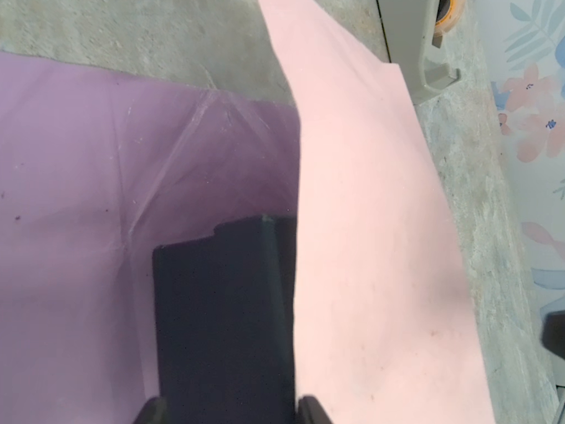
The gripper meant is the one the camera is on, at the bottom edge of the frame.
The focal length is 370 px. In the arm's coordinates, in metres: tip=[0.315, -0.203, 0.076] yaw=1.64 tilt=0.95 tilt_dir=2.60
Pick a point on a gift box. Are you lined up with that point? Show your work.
Gift box: pixel (224, 350)
Spot straight below the gripper: (121, 380)
Gap right in the picture ≈ 0.010 m
Gap up in the picture ≈ 0.013 m
Picture right, in the arm's axes = (cos(yaw), sin(yaw)) = (cos(1.64), sin(1.64)) = (-0.069, 0.998)
Picture up, in the arm's axes = (-sin(yaw), cos(yaw)) = (-0.998, -0.069)
Move = gap right * picture right + gap up * picture up = 0.010 * (-0.069, 0.998) + 0.013 * (-0.998, -0.069) = (-0.014, 0.009) m
New position = tip + move = (0.315, -0.203) + (-0.014, 0.009) = (0.301, -0.194) m
Distance to move = sqrt((-0.014)^2 + 0.009^2) = 0.017 m
Lined up (within 0.02 m)? 0.017 < 0.02, so yes
